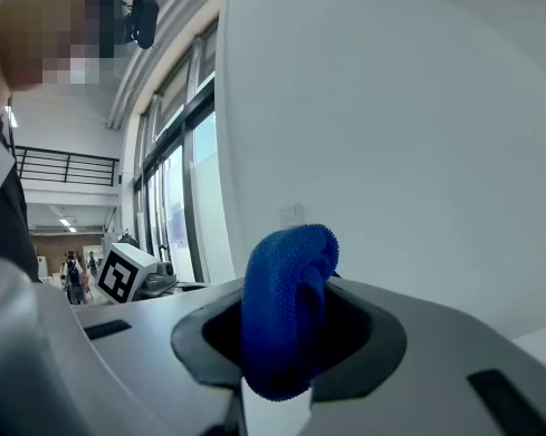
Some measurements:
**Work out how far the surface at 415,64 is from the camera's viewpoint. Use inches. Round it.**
Roughly 12 inches from the viewpoint.

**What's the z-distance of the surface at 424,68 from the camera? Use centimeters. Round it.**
Its depth is about 29 centimeters.

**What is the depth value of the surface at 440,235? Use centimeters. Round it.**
36 centimeters from the camera.

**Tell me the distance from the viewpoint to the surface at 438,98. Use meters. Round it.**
Approximately 0.30 meters.

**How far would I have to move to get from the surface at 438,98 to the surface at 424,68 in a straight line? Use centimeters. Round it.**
roughly 13 centimeters

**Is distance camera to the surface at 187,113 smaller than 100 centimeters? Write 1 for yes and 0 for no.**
0

